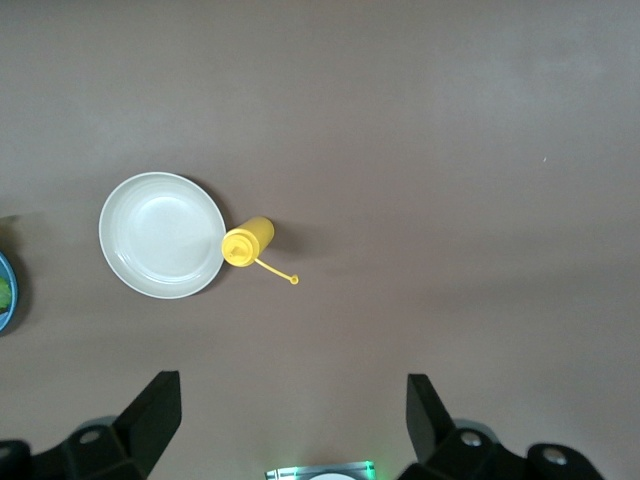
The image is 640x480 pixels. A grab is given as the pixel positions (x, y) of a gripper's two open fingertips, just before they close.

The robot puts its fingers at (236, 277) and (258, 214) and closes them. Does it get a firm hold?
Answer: Yes

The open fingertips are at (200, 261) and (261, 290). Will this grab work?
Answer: No

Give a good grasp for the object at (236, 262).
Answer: [[218, 239], [268, 253]]

